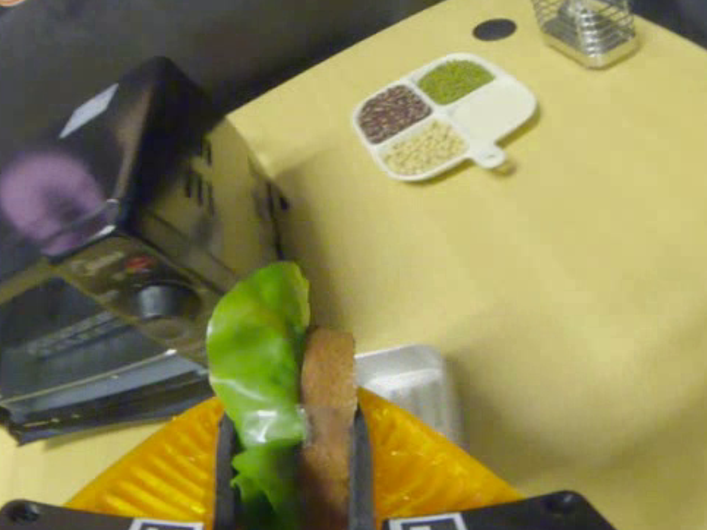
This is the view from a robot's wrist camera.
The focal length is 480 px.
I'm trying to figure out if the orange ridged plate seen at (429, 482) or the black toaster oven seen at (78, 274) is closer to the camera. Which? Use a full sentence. The nearer to the camera, of the orange ridged plate seen at (429, 482) and the black toaster oven seen at (78, 274), is the orange ridged plate.
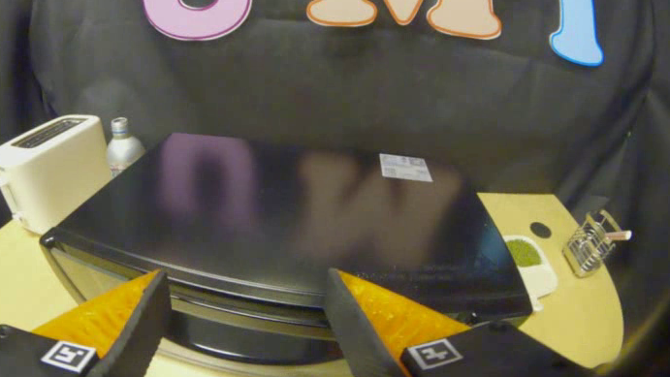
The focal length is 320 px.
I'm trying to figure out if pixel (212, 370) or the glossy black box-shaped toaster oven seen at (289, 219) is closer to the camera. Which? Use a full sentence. The nearer to the camera, of pixel (212, 370) and the glossy black box-shaped toaster oven seen at (289, 219), is the glossy black box-shaped toaster oven seen at (289, 219).
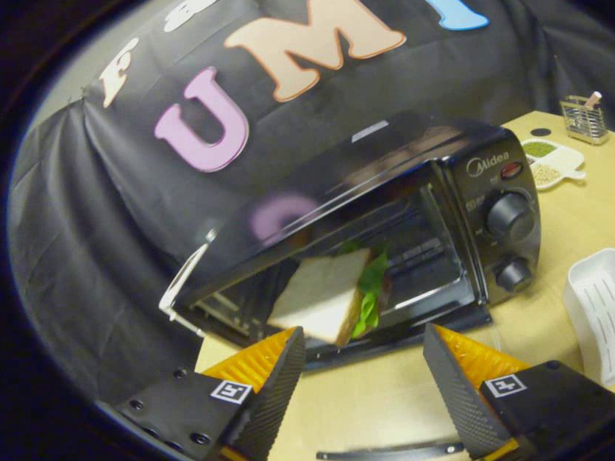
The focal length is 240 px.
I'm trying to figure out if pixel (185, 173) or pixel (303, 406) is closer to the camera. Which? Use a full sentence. The nearer to the camera, of pixel (185, 173) and pixel (303, 406), is pixel (303, 406).
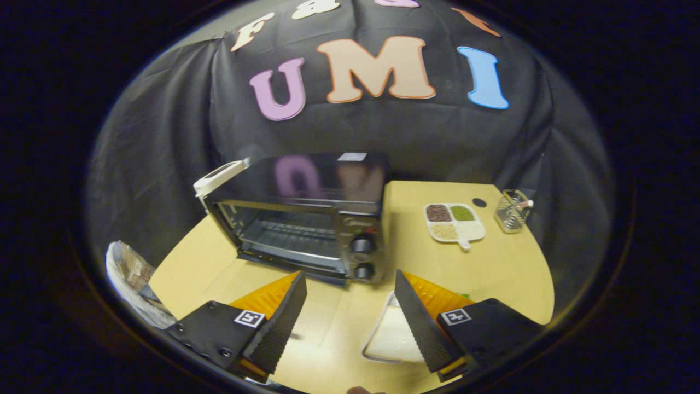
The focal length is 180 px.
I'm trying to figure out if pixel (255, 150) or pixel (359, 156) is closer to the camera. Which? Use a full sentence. The nearer to the camera, of pixel (255, 150) and pixel (359, 156), is pixel (359, 156).
